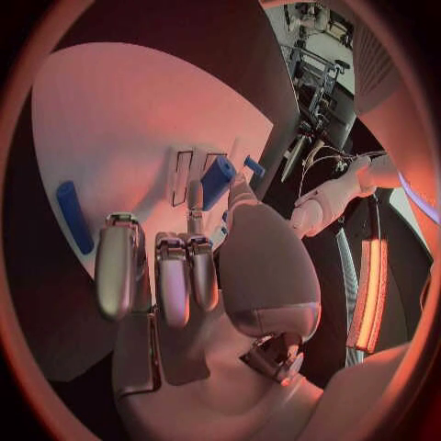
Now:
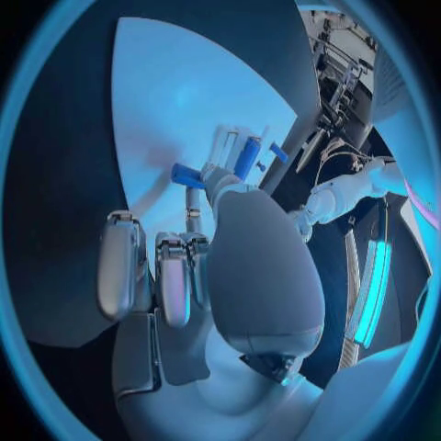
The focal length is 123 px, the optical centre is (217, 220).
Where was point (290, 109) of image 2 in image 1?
[267, 120]
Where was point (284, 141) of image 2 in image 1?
[261, 154]
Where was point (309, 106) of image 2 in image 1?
[286, 114]
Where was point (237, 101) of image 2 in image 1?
[189, 117]
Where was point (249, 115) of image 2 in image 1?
[210, 131]
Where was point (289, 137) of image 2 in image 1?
[268, 149]
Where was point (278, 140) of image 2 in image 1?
[254, 154]
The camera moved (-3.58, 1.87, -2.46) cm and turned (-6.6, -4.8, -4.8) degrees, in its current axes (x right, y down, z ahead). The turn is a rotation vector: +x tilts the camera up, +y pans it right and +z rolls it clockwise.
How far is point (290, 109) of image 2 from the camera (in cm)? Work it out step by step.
Match in image 1: (267, 120)
Lens distortion: too large to triangulate
Depth ≈ 21.0 cm
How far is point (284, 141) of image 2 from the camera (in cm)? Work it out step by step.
Match in image 1: (261, 154)
Lens distortion: too large to triangulate
Depth ≈ 30.4 cm
